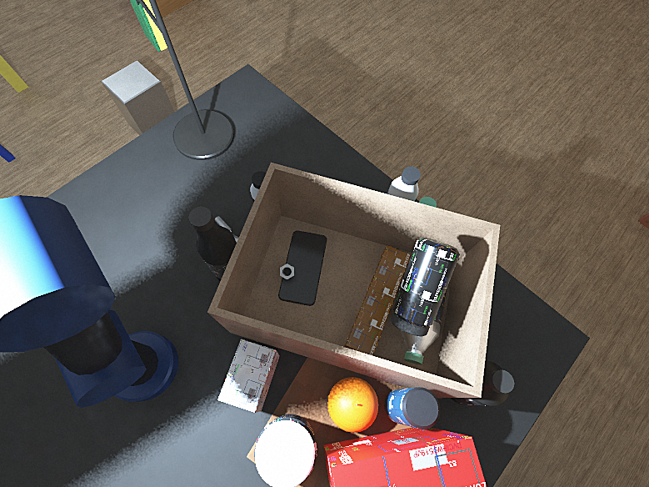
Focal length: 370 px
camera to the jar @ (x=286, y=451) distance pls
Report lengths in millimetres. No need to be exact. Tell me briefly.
Maybe 468 mm.

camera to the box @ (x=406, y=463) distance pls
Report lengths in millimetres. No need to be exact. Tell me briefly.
Maybe 417 mm.

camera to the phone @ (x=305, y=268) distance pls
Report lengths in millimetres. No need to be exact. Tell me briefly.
Maybe 705 mm.

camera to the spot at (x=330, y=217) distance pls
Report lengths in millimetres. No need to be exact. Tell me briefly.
Maybe 699 mm.

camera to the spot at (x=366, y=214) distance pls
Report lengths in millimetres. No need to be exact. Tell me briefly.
Maybe 651 mm.

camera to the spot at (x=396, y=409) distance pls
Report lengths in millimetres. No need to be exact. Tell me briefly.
Maybe 542 mm.

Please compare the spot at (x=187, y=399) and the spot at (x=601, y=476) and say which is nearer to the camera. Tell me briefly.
The spot at (x=187, y=399) is the nearer one.

